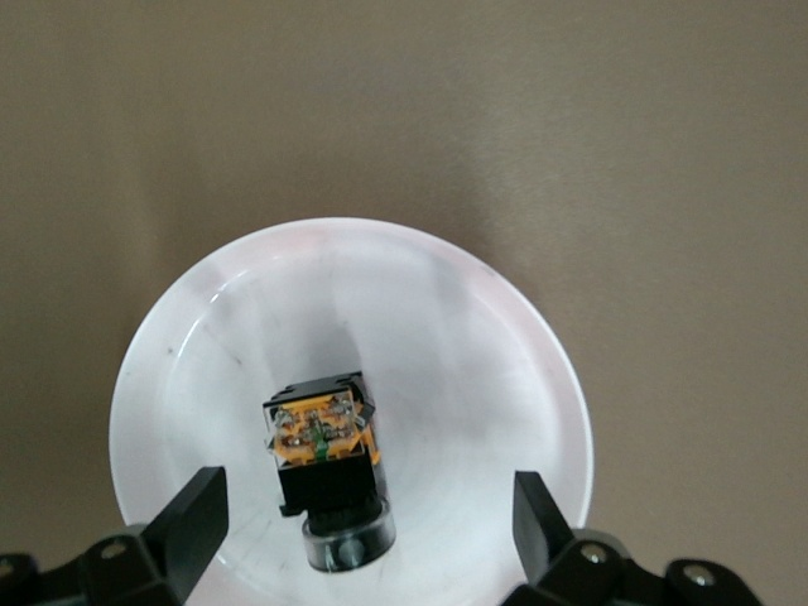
Operator: What's the left-right and up-down distance between where the gripper is pointing and the white plate @ column 321, row 297 in centimeters?
Robot: left by 2.2; up by 5.9
Operator: Compute the depth of the white plate @ column 321, row 297 in camera coordinates. Use centimeters. Just the number.
Robot: 18.9
